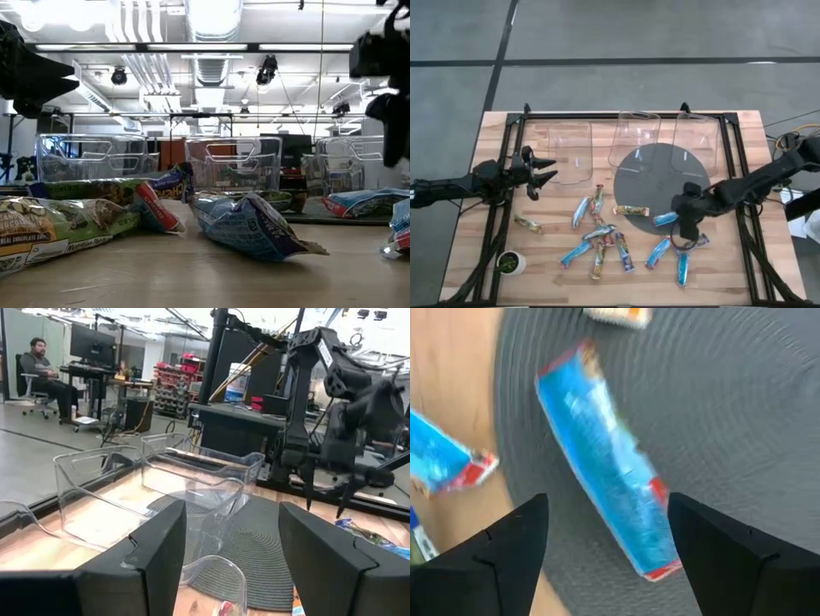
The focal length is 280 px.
forward distance from fingertips along the approach axis to the blue bar near <610, 493> = 2.8 cm.
